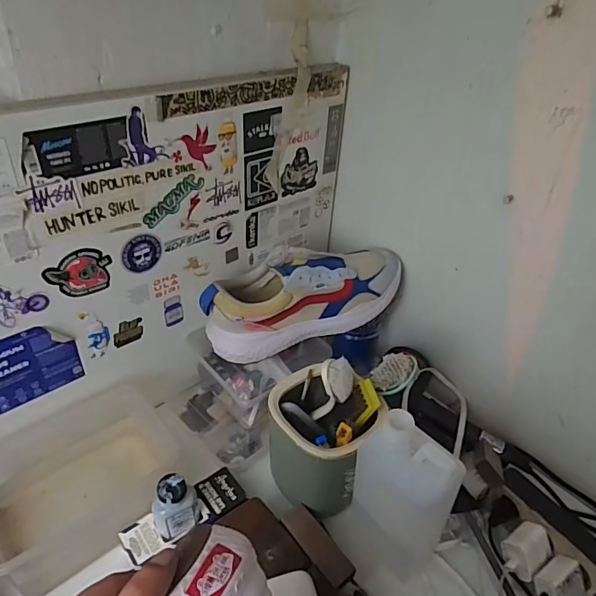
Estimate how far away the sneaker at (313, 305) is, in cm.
64.2
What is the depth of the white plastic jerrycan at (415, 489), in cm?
48.2
